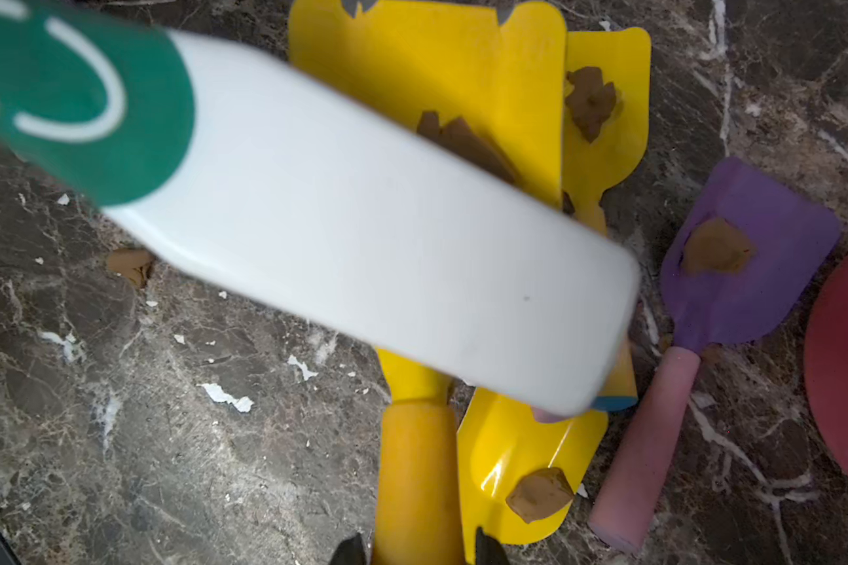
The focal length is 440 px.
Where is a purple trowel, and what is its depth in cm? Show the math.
Position in the image: (778, 251)
Opposite edges: (592, 529), (785, 187)
Size in pixels = √((785 - 592)² + (529 - 187)²) = 393 px
Real size ≈ 20.0 cm
Distance from the camera = focal length × real size / size in pixels = 440 × 20.0 / 393 = 22.4 cm
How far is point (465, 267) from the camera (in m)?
0.075
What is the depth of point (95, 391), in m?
0.251
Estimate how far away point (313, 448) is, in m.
0.246
